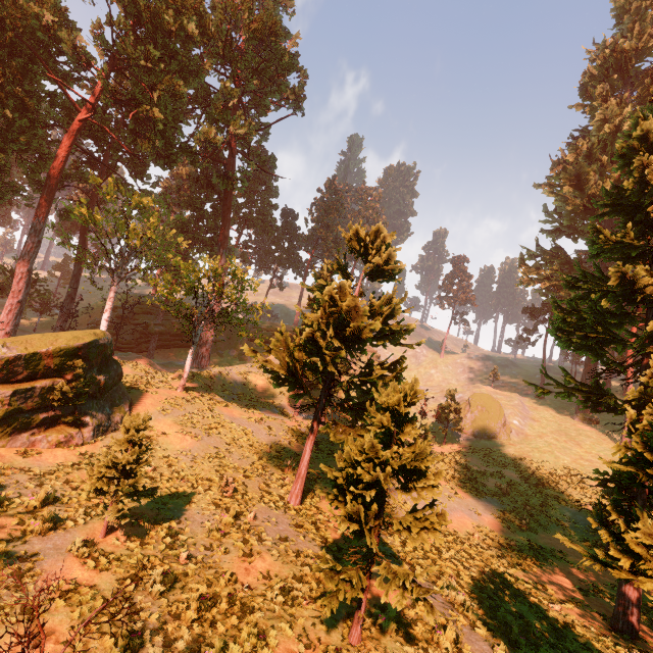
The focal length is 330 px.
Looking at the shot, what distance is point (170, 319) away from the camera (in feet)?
145

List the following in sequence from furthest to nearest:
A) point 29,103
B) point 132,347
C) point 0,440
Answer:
point 132,347 → point 29,103 → point 0,440

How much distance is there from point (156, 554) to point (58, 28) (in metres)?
38.8

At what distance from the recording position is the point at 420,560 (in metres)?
13.3

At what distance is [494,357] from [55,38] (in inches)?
3288

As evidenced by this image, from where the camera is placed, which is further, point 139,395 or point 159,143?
point 159,143

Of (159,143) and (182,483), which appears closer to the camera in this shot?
(182,483)

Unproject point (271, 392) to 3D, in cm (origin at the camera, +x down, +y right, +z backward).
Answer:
(730, -606, -3622)

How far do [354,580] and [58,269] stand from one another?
7796 centimetres

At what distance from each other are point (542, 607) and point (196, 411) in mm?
18999

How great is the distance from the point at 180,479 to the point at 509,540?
731 inches

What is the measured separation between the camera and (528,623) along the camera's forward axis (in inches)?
402

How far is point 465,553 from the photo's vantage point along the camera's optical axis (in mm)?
15938

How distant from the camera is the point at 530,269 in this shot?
48.7 meters

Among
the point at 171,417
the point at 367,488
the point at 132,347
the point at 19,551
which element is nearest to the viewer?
the point at 367,488

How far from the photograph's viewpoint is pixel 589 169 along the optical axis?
141 ft

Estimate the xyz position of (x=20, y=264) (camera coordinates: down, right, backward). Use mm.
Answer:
(-4682, -23179, -24766)

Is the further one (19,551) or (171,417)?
(171,417)

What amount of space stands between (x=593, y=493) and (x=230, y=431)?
27.8 meters

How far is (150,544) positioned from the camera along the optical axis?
977 cm

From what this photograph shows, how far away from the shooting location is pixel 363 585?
7.33 metres

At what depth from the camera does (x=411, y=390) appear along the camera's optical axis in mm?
7973

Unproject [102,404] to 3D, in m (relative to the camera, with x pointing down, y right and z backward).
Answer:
(3.87, -11.09, -16.17)
